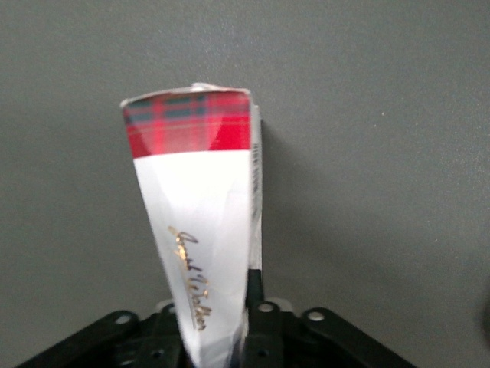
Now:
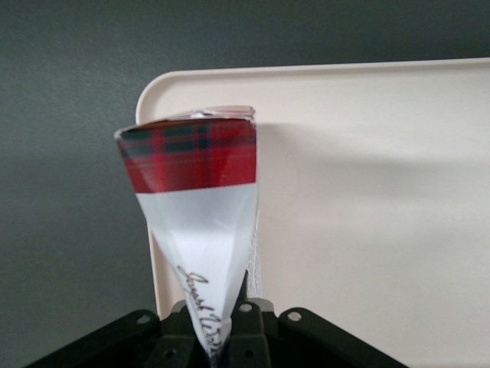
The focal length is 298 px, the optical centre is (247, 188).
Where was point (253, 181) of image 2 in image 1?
moved
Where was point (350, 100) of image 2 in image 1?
out of view
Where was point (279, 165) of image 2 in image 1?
out of view
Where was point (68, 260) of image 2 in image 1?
[428, 140]
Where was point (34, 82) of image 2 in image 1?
out of view
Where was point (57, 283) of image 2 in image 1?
[392, 168]
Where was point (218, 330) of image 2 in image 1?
moved
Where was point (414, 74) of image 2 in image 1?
out of view
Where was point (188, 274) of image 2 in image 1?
moved
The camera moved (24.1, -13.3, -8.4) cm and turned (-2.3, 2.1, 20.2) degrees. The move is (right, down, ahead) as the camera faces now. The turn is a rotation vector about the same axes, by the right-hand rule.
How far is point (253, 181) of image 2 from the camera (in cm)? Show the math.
In image 1: it moved, so can't triangulate
Depth ≈ 10.6 cm
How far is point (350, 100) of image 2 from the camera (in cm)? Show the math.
In image 1: out of view, so can't triangulate
Depth ≈ 22.8 cm
